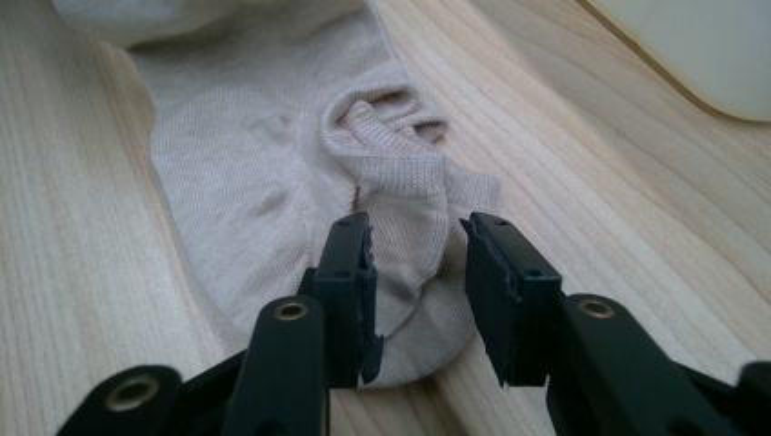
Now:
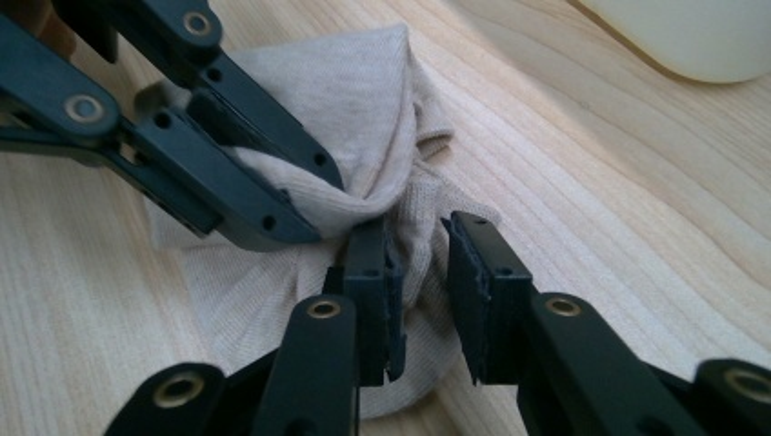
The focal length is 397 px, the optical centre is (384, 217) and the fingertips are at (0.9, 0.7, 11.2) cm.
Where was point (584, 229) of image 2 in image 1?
[619, 258]
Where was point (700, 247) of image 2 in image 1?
[734, 285]
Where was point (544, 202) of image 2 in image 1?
[580, 228]
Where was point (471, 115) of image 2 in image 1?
[509, 134]
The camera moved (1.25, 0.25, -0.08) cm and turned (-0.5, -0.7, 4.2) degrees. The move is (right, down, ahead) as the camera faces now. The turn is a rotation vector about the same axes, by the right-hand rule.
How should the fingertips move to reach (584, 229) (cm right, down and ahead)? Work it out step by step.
In image 1: (619, 258)
Lens distortion: small
Corrected for the turn = (619, 258) rotated by (0.5, 0.7, -4.2) degrees = (628, 237)
Disparity in x = 628 - 584 = 44 px
Pixels from centre = 628 - 384 = 244 px
Depth = (focal length * move right - pixels from centre * move ahead) / disparity = (397 * 1.25 - 244 * (-0.08)) / 44 = (496.25 - (-19.52)) / 44 = 515.77 / 44 = 11.7 cm
Right of the camera = (x - centre x) * depth / focal length = (584 - 384) * 11.7 / 397 = 5.9 cm
Down from the camera = (y - centre y) * depth / focal length = (229 - 217) * 11.7 / 397 = 0.4 cm
Offset = (right, down, depth) - fingertips = (5.9, 0.4, 11.7) - (0.9, 0.7, 11.2) = (5.0, -0.3, 0.5) cm
Between the fingers? no
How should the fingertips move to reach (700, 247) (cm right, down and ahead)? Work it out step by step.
In image 1: (734, 285)
Lens distortion: small
Corrected for the turn = (734, 285) rotated by (0.5, 0.7, -4.2) degrees = (746, 256)
Disparity in x = 746 - 700 = 46 px
Pixels from centre = 746 - 384 = 362 px
Depth = (focal length * move right - pixels from centre * move ahead) / disparity = (397 * 1.25 - 362 * (-0.08)) / 46 = (496.25 - (-28.96)) / 46 = 525.21 / 46 = 11.4 cm
Right of the camera = (x - centre x) * depth / focal length = (700 - 384) * 11.4 / 397 = 9.1 cm
Down from the camera = (y - centre y) * depth / focal length = (247 - 217) * 11.4 / 397 = 0.9 cm
Offset = (right, down, depth) - fingertips = (9.1, 0.9, 11.4) - (0.9, 0.7, 11.2) = (8.2, 0.2, 0.2) cm
Between the fingers? no
